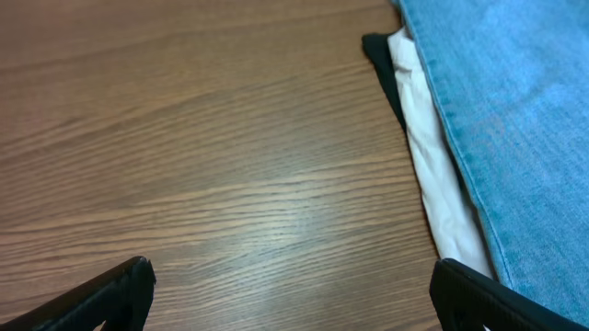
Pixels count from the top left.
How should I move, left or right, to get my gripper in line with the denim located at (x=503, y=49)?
Should be right.
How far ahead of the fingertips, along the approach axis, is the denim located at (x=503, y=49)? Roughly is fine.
24 centimeters ahead.
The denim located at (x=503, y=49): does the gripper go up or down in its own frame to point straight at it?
Go up.
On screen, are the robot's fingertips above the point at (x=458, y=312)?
Yes.
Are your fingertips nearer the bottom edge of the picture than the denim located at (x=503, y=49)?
Yes.
